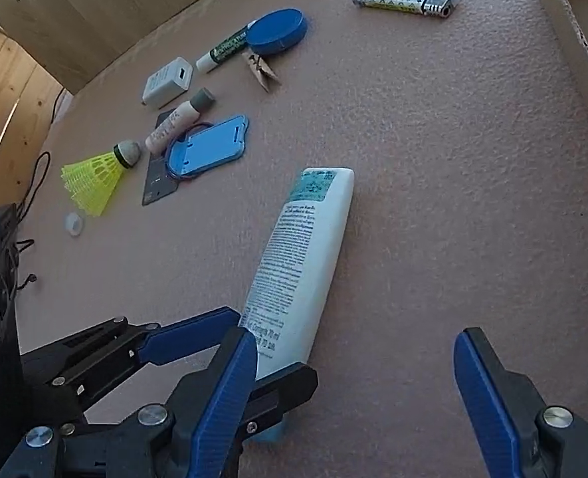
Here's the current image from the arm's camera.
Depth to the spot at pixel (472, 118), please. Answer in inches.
7.6 inches.

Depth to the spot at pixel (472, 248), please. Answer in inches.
6.9 inches.

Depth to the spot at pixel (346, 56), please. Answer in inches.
10.4 inches.

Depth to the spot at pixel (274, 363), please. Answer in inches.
7.1 inches.

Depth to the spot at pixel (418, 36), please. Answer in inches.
9.1 inches.

